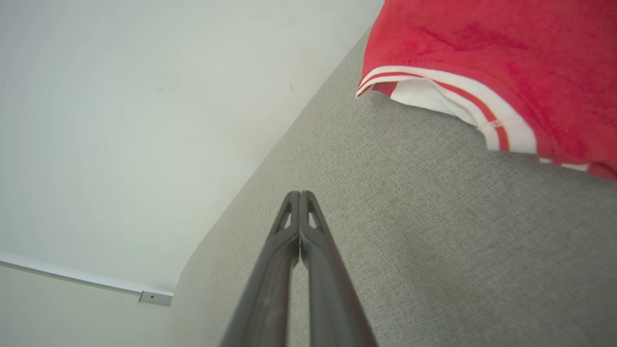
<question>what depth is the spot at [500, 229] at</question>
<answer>The camera is separated from the spot at [500, 229] by 0.120 m.</answer>
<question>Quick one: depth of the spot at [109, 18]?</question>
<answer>The camera's distance to the spot at [109, 18] comes out to 0.432 m.</answer>
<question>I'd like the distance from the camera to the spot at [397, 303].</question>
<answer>The image puts the spot at [397, 303] at a depth of 0.145 m.</answer>
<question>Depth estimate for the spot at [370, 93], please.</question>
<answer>From where the picture was taken, the spot at [370, 93] is about 0.248 m away.</answer>
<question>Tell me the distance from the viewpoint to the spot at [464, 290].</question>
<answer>The camera's distance to the spot at [464, 290] comes out to 0.123 m.</answer>
